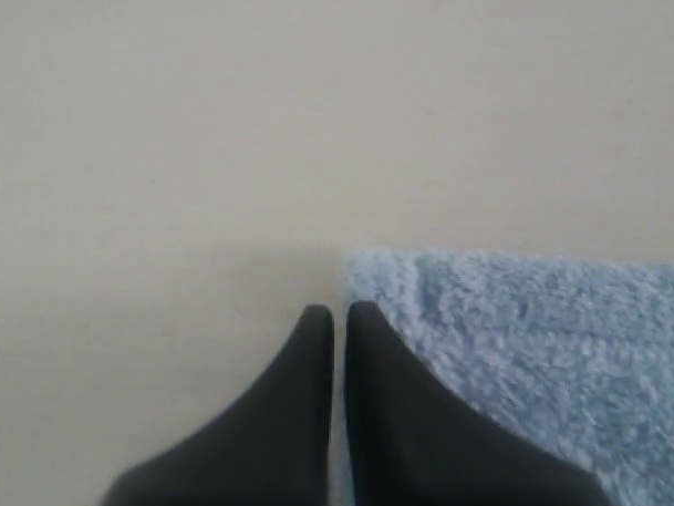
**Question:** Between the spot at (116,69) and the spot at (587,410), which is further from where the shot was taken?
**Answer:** spot at (116,69)

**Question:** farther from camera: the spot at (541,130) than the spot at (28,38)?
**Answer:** No

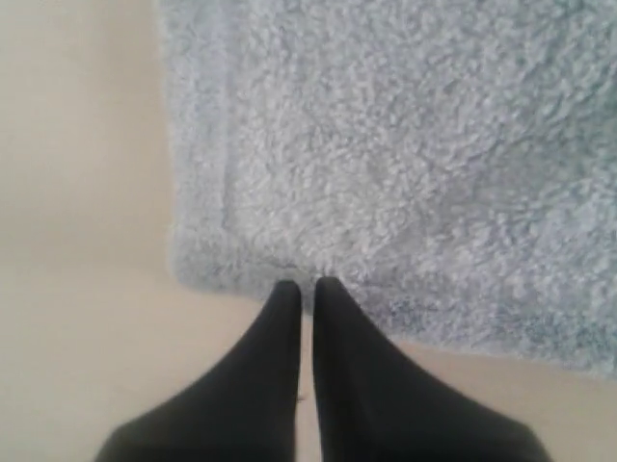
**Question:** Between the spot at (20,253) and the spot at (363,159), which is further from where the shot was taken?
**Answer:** spot at (20,253)

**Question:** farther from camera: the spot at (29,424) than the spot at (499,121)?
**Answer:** Yes

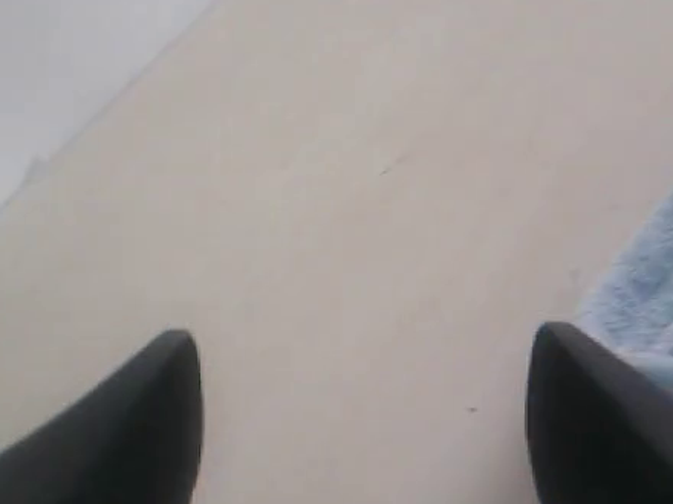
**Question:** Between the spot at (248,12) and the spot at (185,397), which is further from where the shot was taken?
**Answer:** spot at (248,12)

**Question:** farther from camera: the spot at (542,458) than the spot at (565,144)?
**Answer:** No

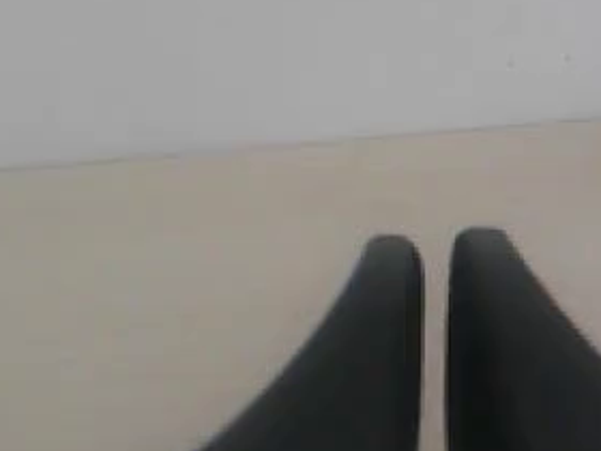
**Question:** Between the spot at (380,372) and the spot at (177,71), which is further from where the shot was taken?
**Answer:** spot at (177,71)

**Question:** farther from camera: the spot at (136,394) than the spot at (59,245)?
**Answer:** No

